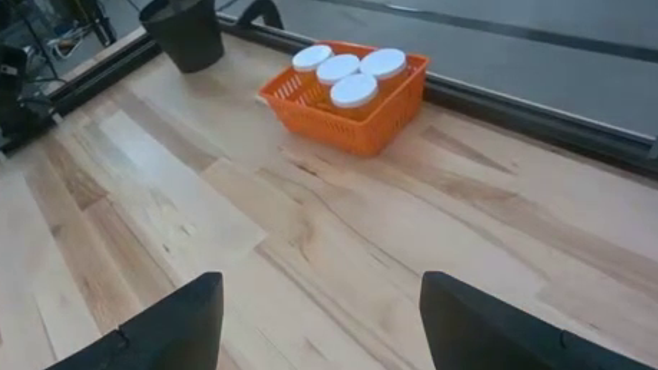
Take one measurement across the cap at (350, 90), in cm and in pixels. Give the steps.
Actual span ~ 4.4 cm
Edges: (330, 90), (376, 90)
Apparent span = 376 - 330 = 46 px
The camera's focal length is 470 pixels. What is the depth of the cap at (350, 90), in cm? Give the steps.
Distance = focal length * actual span / apparent span = 470 * 4.4 / 46 = 45.0 cm
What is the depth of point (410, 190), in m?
0.421
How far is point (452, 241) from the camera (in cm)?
37.0
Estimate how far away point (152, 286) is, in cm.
44.6
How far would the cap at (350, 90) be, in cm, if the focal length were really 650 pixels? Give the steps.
Distance = focal length * actual span / apparent span = 650 * 4.4 / 46 = 62.2 cm
